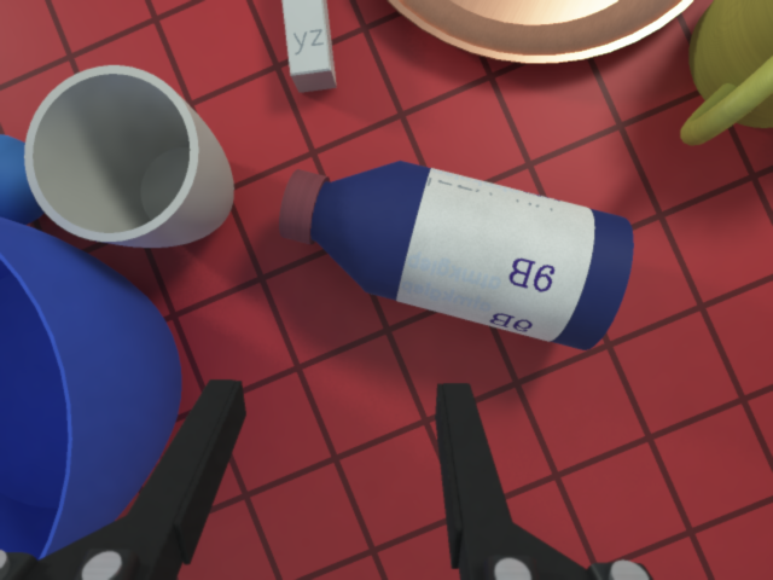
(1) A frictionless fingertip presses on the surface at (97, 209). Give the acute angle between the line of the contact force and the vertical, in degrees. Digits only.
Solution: 84
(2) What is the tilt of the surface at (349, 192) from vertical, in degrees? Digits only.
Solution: 52
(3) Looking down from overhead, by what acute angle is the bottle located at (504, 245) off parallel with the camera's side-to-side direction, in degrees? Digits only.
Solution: 15
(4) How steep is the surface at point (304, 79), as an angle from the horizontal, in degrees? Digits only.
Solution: 89
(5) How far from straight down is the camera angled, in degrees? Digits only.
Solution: 3
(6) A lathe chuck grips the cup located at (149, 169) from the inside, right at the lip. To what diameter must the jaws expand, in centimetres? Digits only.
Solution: 5.8
